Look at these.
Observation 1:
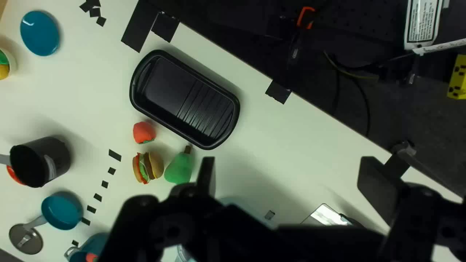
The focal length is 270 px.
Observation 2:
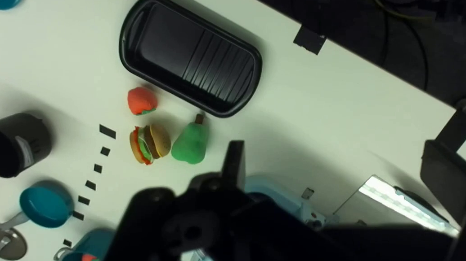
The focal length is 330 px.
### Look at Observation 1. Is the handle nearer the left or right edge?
left

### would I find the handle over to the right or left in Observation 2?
left

